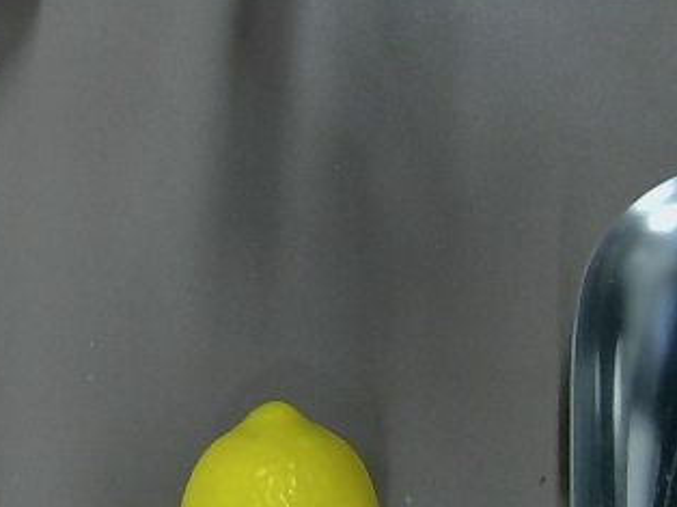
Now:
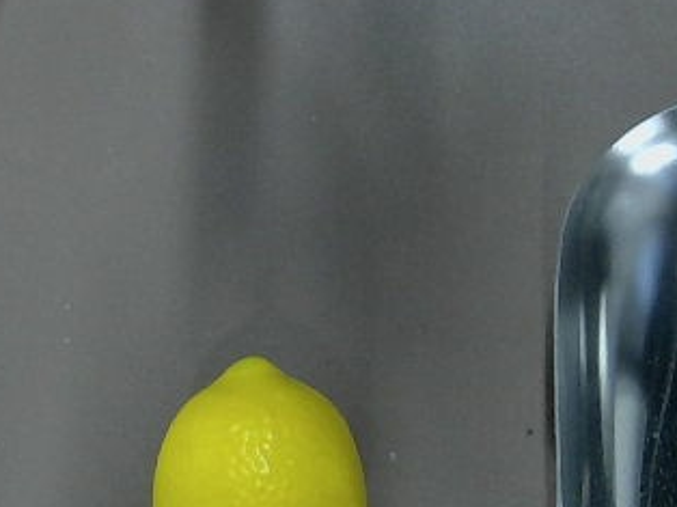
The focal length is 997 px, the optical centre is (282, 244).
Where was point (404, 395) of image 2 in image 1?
[420, 440]
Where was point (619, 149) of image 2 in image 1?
[637, 208]
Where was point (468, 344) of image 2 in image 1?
[485, 391]
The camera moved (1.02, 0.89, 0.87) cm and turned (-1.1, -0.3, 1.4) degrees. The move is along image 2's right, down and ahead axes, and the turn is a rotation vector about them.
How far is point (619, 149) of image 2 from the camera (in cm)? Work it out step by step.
In image 1: (637, 208)
Lens distortion: small
With the camera's turn undone = (637, 208) rotated by (1.1, 0.3, -1.4) degrees = (642, 180)
Parallax in y = 180 - 149 = 31 px
Pixels from centre = 180 - 244 = -64 px
Depth = (focal length × move down - pixels from centre × move ahead) / parallax = (997 × 0.89 - (-64) × 0.87) / 31 = (887.33 - (-55.68)) / 31 = 943.01 / 31 = 30.4 cm
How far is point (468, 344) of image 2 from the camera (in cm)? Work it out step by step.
In image 1: (485, 391)
Lens distortion: small
With the camera's turn undone = (485, 391) rotated by (1.1, 0.3, -1.4) degrees = (493, 367)
Parallax in x = 493 - 468 = 25 px
Pixels from centre = 493 - 282 = 211 px
Depth = (focal length × move right - pixels from centre × move ahead) / parallax = (997 × 1.02 - 211 × 0.87) / 25 = (1016.94 - 183.57) / 25 = 833.37 / 25 = 33.3 cm
